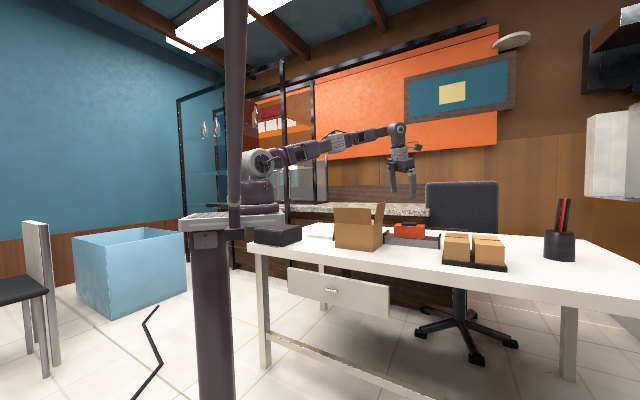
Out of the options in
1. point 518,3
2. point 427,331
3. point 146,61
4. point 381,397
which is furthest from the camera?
point 146,61

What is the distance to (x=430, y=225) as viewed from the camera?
1.85 m

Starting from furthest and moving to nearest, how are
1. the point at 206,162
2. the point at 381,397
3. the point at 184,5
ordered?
the point at 206,162
the point at 184,5
the point at 381,397

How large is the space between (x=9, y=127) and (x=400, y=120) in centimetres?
421.0

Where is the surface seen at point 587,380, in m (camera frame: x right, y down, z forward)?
(1.401, 0.945, 1.213)

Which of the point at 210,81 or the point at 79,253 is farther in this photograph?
the point at 210,81

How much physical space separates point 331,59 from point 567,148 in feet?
9.93

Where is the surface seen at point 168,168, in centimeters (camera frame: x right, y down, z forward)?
(-236.7, -49.2, 361.9)

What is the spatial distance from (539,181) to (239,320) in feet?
10.45

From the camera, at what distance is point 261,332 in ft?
4.39

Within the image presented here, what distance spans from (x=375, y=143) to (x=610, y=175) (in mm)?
2146

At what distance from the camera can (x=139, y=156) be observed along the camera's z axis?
129.40 inches

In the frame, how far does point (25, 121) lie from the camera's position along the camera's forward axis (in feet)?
7.92

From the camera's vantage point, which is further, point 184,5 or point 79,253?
point 184,5

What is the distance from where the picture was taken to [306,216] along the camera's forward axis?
242.8cm

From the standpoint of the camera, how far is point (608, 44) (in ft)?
5.96

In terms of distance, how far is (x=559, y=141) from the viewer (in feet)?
7.57

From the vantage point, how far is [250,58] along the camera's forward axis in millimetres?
3934

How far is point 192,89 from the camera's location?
3940mm

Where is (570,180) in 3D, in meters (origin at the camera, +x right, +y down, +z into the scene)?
(2.471, -0.192, 2.284)

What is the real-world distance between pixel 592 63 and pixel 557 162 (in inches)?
34.70

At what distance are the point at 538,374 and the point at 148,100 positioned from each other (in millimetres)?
4884

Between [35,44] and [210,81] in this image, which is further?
[210,81]
